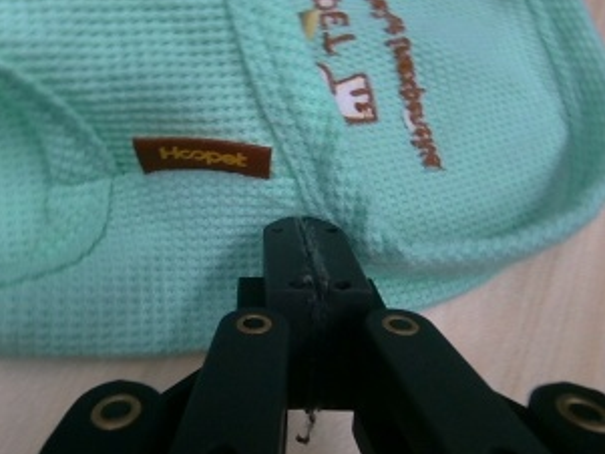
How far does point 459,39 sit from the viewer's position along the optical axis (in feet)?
0.41

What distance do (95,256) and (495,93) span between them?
11.0 centimetres

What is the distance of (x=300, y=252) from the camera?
86mm

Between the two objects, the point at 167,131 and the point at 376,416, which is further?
the point at 167,131

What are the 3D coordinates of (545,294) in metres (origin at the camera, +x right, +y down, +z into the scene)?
(0.069, 0.019, 0.131)

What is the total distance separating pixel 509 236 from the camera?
0.350 feet

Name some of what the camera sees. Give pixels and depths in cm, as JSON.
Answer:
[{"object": "garment", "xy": [85, 107], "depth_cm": 8.9}]

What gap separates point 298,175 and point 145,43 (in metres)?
0.05

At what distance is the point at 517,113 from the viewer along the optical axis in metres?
0.12

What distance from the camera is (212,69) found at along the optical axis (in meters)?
0.09

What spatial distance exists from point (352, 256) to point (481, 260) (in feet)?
0.11

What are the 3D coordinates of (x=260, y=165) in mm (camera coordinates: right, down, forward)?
(-9, -13, 96)

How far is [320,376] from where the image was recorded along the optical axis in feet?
0.26

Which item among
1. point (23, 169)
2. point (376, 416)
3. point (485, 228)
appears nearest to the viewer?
point (376, 416)

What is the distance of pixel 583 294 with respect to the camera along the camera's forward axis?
0.440 ft

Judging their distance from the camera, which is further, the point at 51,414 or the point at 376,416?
the point at 51,414

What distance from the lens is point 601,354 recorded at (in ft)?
0.43

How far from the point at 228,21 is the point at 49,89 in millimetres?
41
